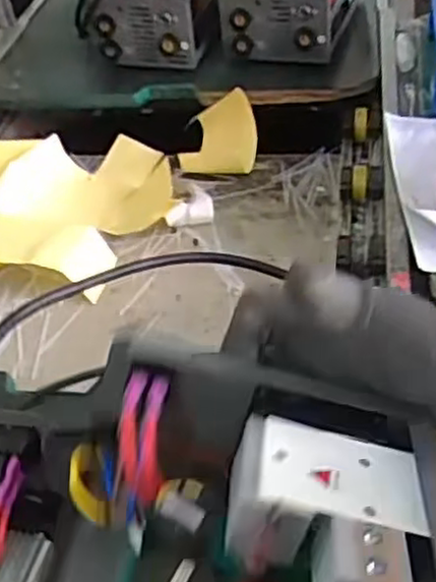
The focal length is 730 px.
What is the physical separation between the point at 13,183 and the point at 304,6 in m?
0.466

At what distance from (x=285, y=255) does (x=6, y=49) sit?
708 millimetres

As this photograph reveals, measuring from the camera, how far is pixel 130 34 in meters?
1.124

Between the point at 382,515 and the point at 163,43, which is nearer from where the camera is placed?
the point at 382,515

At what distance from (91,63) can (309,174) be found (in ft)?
1.228

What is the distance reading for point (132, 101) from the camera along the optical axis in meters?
1.109

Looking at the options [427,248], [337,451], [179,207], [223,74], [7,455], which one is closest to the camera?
[337,451]

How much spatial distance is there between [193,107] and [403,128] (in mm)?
335

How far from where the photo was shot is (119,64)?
115.3cm

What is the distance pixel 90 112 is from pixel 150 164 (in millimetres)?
148

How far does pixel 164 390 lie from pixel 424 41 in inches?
37.00

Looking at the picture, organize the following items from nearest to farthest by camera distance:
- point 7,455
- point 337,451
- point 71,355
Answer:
point 337,451 → point 7,455 → point 71,355

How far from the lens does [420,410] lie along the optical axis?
35.5cm

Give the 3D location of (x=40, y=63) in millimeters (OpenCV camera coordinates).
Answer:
(-289, -367, 1249)

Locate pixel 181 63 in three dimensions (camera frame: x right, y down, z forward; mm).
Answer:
(-53, -334, 1127)

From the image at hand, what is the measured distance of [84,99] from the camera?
1.096m

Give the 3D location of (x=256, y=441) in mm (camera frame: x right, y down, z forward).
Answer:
(18, 69, 331)

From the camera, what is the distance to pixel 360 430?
0.353 metres

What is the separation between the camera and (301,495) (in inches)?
12.01

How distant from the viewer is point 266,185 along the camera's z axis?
1047 millimetres

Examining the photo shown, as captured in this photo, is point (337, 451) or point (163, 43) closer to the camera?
point (337, 451)

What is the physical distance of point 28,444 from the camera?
0.388 m

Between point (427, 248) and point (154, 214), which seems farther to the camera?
point (154, 214)
